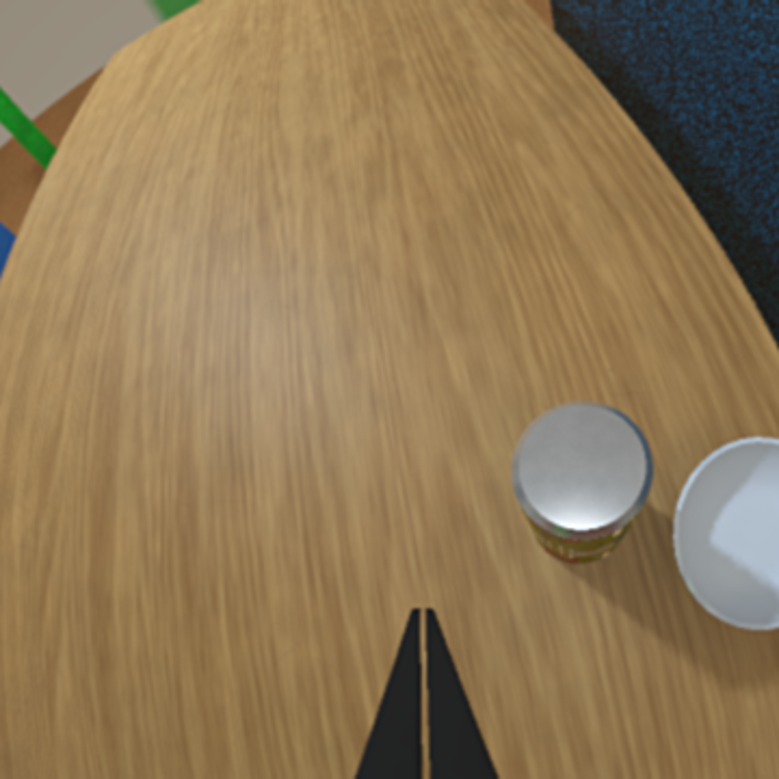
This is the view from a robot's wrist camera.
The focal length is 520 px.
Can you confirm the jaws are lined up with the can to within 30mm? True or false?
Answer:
False
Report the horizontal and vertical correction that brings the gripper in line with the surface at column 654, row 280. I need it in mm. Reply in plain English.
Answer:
Roughly 189mm to the right and 141mm up.
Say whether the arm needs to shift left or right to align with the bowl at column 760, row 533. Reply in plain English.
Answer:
Right, no doubt.
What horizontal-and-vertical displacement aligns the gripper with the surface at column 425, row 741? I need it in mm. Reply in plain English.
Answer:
Jog 2mm to the right and 179mm down.
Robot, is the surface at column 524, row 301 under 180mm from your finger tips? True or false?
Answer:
False
